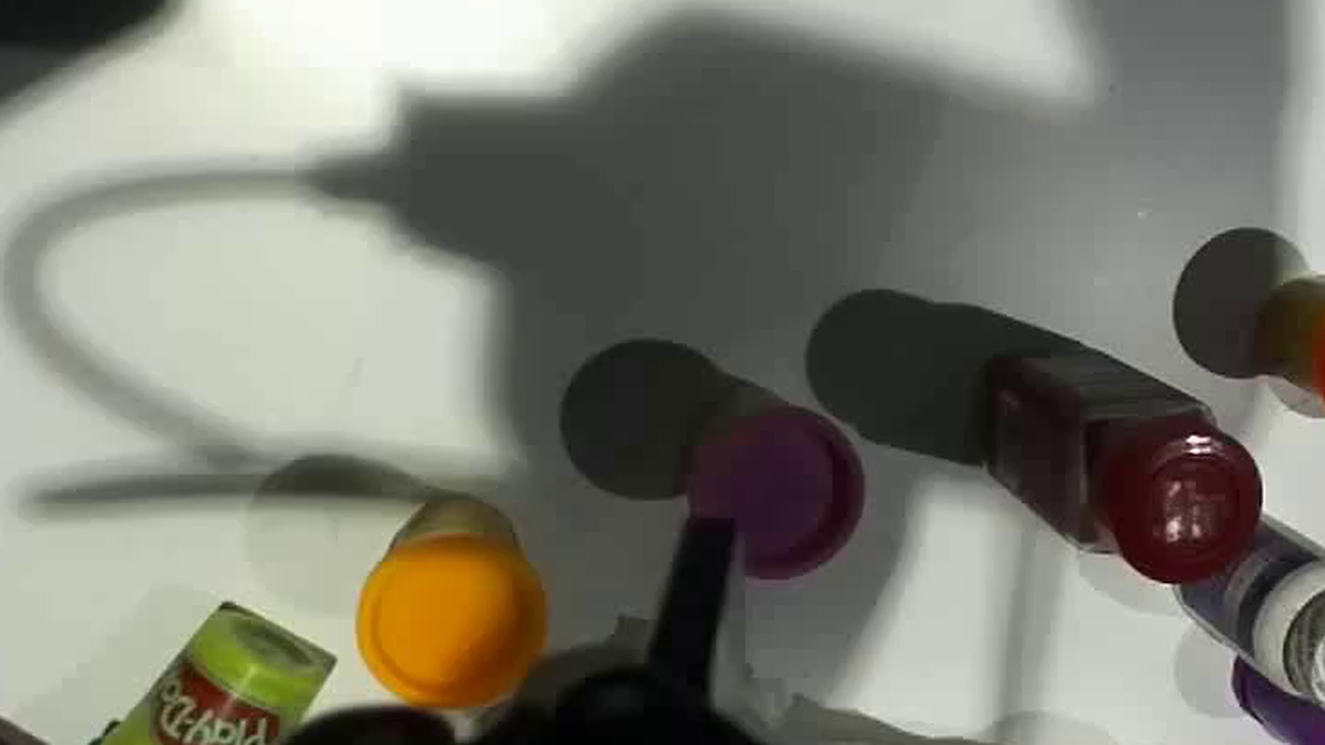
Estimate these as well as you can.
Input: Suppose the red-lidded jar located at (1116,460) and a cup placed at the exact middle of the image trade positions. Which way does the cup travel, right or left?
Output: right
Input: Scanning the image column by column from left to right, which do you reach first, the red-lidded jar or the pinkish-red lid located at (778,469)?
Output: the pinkish-red lid
